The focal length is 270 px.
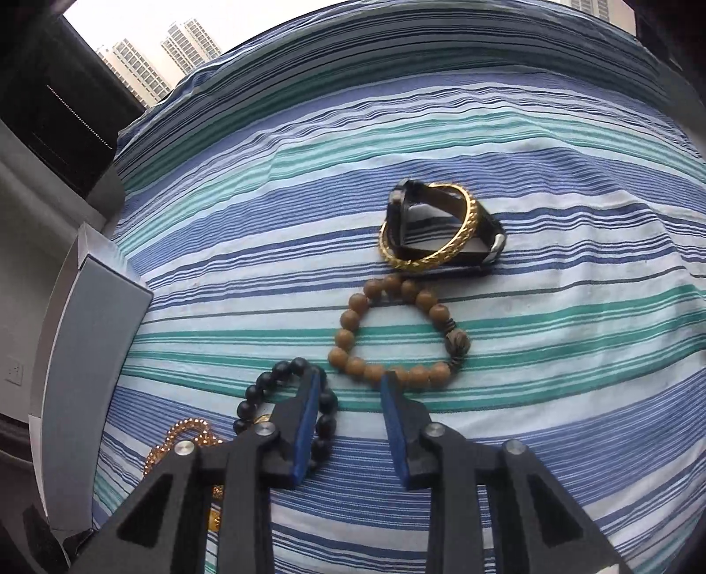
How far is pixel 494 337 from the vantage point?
0.13m

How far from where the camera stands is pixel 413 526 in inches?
4.08

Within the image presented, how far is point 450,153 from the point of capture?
0.19 metres

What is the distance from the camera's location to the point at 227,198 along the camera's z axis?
26.9 cm

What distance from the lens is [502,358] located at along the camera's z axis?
0.12 meters

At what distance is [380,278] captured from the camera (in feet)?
0.55

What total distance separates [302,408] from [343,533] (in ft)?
0.32

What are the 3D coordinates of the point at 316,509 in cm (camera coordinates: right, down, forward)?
(-1.9, 11.9, 12.3)

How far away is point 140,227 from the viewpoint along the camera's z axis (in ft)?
1.18

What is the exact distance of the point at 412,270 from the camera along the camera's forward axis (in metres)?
0.15

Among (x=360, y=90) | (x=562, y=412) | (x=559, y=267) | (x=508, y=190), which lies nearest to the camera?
(x=562, y=412)

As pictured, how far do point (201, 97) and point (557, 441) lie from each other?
1.939 feet

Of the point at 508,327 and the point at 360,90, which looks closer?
the point at 508,327

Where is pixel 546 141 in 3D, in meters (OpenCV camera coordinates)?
(0.175, -0.145, 0.160)

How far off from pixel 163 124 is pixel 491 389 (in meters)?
0.62

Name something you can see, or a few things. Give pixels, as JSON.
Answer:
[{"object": "gold bangle", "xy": [426, 239]}, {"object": "black bead bracelet", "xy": [265, 380]}, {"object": "brown wooden bead bracelet", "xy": [392, 331]}]

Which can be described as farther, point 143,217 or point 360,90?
point 143,217

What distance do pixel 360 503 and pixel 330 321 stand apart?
110 millimetres
